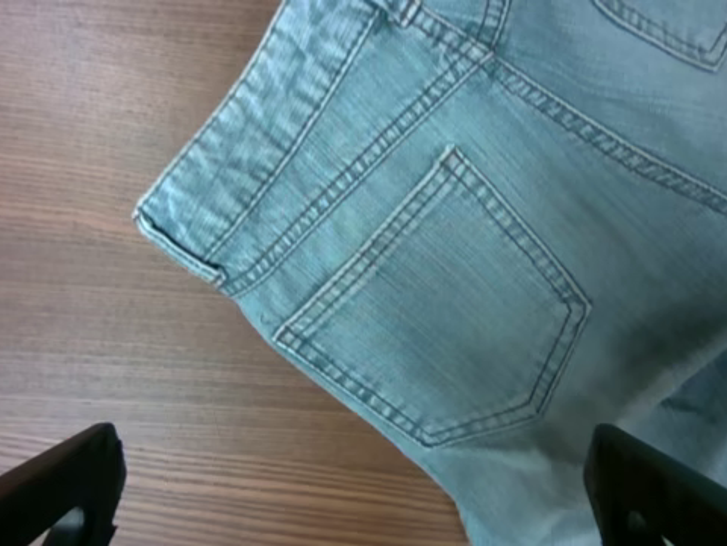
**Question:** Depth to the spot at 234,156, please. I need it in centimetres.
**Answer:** 24.2

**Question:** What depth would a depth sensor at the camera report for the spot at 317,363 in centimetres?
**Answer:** 27.3

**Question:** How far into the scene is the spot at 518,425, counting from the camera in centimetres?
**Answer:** 28.6

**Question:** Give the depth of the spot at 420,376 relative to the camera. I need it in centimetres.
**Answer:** 27.8

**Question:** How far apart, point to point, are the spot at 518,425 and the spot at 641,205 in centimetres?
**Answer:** 13.9

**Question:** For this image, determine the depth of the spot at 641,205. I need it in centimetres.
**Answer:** 26.1

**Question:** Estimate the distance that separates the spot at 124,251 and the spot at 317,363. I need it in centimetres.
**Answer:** 11.7

